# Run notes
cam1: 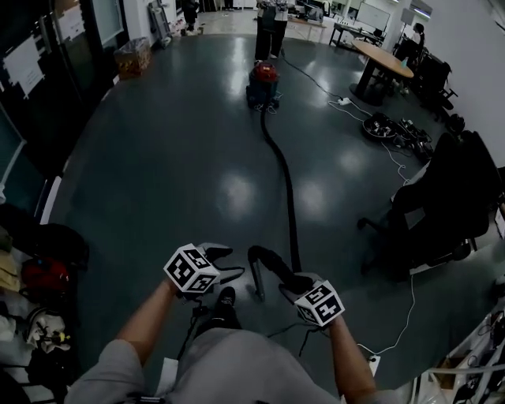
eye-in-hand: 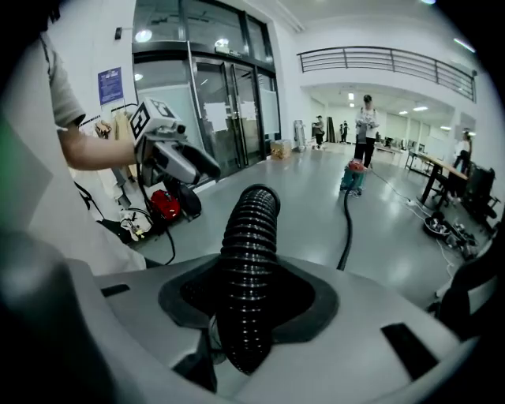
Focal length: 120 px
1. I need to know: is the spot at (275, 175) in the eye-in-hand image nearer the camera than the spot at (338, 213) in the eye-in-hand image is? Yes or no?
No.
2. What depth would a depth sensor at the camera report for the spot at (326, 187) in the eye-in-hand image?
1.77 meters.
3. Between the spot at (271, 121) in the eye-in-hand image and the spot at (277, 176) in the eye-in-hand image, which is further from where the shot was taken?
The spot at (271, 121) in the eye-in-hand image.
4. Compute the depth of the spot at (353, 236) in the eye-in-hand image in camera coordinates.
0.93 meters.
